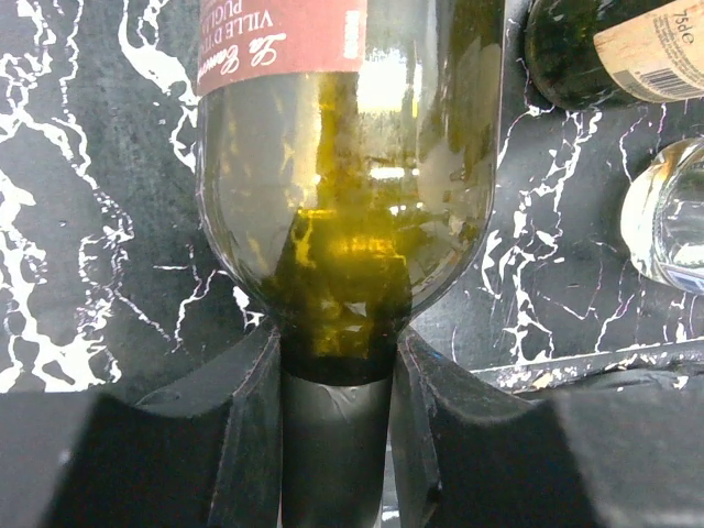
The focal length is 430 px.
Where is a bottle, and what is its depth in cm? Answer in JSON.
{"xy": [348, 112], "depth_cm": 7.6}
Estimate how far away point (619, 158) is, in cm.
24.5
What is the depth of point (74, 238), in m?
0.21
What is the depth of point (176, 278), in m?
0.22
